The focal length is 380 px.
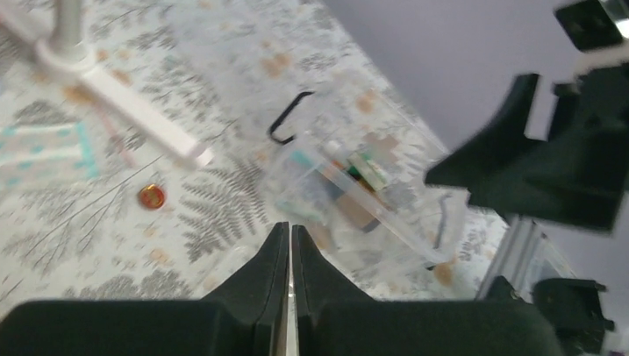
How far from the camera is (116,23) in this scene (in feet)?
1.530

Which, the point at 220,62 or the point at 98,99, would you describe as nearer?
the point at 98,99

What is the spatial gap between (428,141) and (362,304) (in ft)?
2.357

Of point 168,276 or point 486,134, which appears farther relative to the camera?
point 168,276

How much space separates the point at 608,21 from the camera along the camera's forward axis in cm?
25.7

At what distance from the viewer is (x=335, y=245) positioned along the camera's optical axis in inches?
19.13

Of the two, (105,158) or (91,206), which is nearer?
(91,206)

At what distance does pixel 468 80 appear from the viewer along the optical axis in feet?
2.391

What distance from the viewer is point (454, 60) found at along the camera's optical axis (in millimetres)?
726

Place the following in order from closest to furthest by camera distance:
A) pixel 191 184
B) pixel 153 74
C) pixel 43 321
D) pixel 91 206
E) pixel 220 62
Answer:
pixel 43 321 → pixel 91 206 → pixel 191 184 → pixel 153 74 → pixel 220 62

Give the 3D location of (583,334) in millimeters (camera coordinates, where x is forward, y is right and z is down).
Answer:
(436, 305, 178)

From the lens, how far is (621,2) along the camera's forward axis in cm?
24.8

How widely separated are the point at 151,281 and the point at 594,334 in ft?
1.581

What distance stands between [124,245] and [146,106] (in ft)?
0.510

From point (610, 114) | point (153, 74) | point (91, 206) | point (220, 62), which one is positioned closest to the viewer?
point (610, 114)

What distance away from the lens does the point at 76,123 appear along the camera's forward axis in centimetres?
37.9

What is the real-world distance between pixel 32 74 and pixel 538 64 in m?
0.733

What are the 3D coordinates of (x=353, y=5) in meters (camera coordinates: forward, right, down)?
(0.790, 0.079, -0.358)

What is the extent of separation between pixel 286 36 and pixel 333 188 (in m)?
0.293

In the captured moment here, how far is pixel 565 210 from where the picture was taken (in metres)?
0.235

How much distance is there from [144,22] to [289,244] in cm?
48.9

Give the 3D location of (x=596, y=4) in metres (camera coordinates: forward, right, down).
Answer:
(0.255, 0.184, -0.114)

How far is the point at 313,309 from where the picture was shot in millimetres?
70
